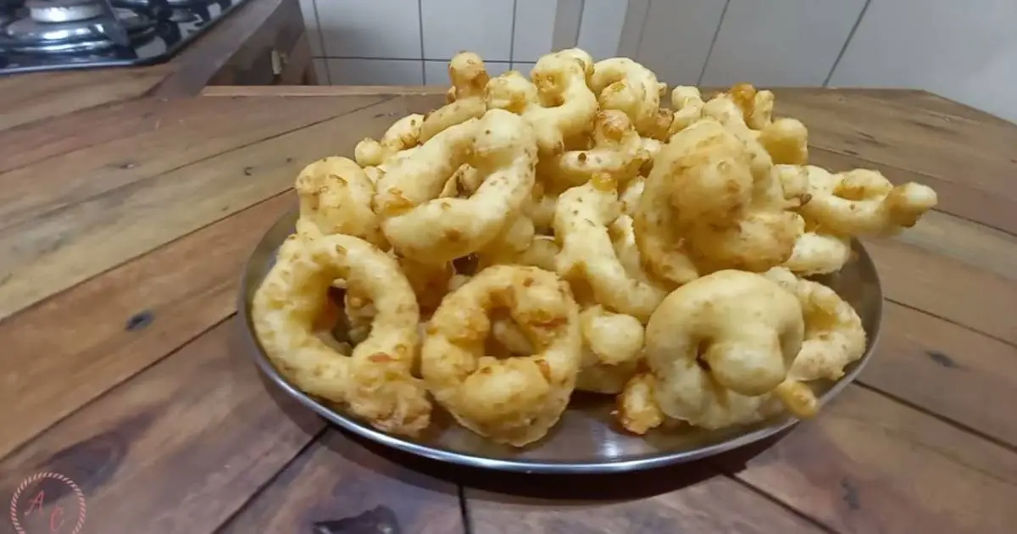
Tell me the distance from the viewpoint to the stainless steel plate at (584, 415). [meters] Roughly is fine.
Maybe 0.36 m.
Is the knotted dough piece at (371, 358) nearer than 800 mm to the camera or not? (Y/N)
Y
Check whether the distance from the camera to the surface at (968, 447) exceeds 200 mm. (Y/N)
Y
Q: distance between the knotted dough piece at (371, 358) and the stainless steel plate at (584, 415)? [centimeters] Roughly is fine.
I get 9 cm.
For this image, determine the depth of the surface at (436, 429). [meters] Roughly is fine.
Roughly 0.35 m.
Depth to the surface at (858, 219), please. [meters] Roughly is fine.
It's roughly 0.44 m from the lens.
